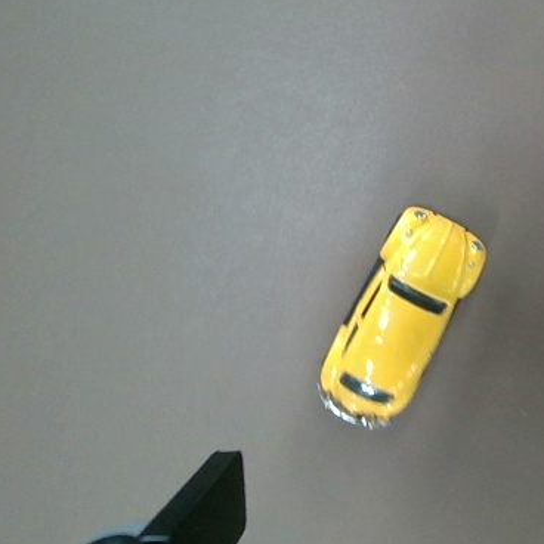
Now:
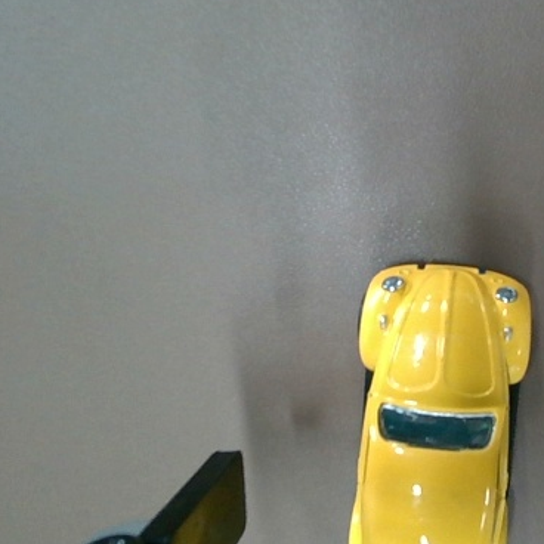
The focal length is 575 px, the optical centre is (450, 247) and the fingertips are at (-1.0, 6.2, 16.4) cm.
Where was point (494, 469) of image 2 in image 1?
[438, 329]
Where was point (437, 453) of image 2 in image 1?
[415, 308]
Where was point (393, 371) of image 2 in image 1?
[404, 260]
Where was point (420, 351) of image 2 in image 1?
[421, 256]
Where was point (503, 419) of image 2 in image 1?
[450, 308]
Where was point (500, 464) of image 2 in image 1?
[441, 330]
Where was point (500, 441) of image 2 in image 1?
[445, 318]
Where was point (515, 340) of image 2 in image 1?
[471, 272]
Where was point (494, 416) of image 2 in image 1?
[447, 303]
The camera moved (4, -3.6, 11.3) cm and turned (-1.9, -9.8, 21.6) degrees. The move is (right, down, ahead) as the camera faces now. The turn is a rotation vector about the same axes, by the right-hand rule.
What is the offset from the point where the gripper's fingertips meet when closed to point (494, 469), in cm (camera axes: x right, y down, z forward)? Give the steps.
In image 1: (438, 329)
Lens distortion: small
With the camera's turn undone = (438, 329) rotated by (1.9, 9.8, -21.6) degrees = (563, 291)
Shift in y = 291 - 469 = -178 px
Pixels from centre = 291 - 247 = 44 px
Depth = (focal length * move down - pixels from centre * move ahead) / shift = (575 * (-3.6) - 44 * 11.3) / (-178) = (-2070 - 497.2) / (-178) = -2567.2 / (-178) = 14.4 cm
Right of the camera = (x - centre x) * depth / focal length = (494 - 450) * 14.4 / 575 = 1.1 cm
Down from the camera = (y - centre y) * depth / focal length = (469 - 247) * 14.4 / 575 = 5.6 cm
From the fingertips = (right, down, depth) - fingertips = (1.1, 5.6, 14.4) - (-1.0, 6.2, 16.4) = (2.1, -0.6, -2.0) cm
Between the fingers? maybe
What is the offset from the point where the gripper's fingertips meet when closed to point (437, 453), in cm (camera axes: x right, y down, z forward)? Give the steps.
In image 1: (415, 308)
Lens distortion: small
With the camera's turn undone = (415, 308) rotated by (1.9, 9.8, -21.6) degrees = (533, 280)
Shift in y = 280 - 453 = -173 px
Pixels from centre = 280 - 247 = 33 px
Depth = (focal length * move down - pixels from centre * move ahead) / shift = (575 * (-3.6) - 33 * 11.3) / (-173) = (-2070 - 372.9) / (-173) = -2442.9 / (-173) = 14.1 cm
Right of the camera = (x - centre x) * depth / focal length = (437 - 450) * 14.1 / 575 = -0.3 cm
Down from the camera = (y - centre y) * depth / focal length = (453 - 247) * 14.1 / 575 = 5.1 cm
From the fingertips = (right, down, depth) - fingertips = (-0.3, 5.1, 14.1) - (-1.0, 6.2, 16.4) = (0.7, -1.1, -2.3) cm
Between the fingers? maybe
